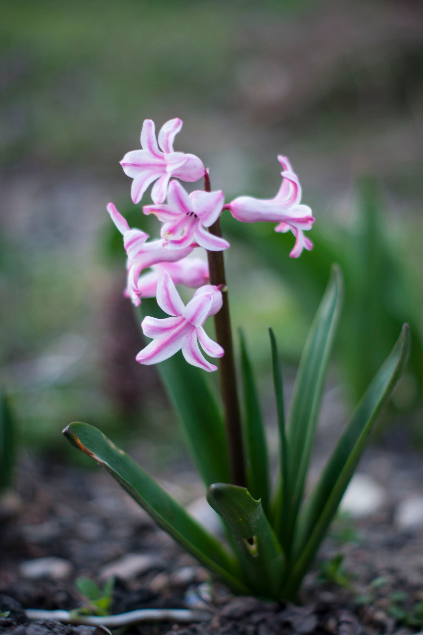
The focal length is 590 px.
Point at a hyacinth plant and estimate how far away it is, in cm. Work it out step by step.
Location: (231, 427)
Edge pixels: (170, 122), (281, 599)
Apparent size = sqrt((281 - 170)^2 + (599 - 122)^2) = 490 px
Real size ≈ 19.9 cm
Distance from the camera = focal length * real size / apparent size = 590 * 19.9 / 490 = 24.0 cm
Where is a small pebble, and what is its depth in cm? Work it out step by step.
Location: (130, 566)
Edge pixels: (98, 573), (162, 560)
Apparent size = sqrt((162 - 98)^2 + (573 - 560)^2) = 65 px
Real size ≈ 3.5 cm
Distance from the camera = focal length * real size / apparent size = 590 * 3.5 / 65 = 31.8 cm
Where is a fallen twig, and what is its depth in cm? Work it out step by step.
Location: (122, 617)
Edge pixels: (27, 617), (211, 616)
Apparent size = sqrt((211 - 27)^2 + (617 - 616)^2) = 184 px
Real size ≈ 8.0 cm
Distance from the camera = focal length * real size / apparent size = 590 * 8.0 / 184 = 25.7 cm
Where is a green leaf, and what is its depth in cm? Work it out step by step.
Location: (308, 400)
Edge pixels: (288, 552), (333, 265)
Apparent size = sqrt((333 - 288)^2 + (552 - 265)^2) = 291 px
Real size ≈ 13.3 cm
Distance from the camera = focal length * real size / apparent size = 590 * 13.3 / 291 = 27.0 cm
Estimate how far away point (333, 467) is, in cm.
26.0
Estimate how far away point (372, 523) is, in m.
0.373
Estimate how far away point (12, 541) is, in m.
0.332
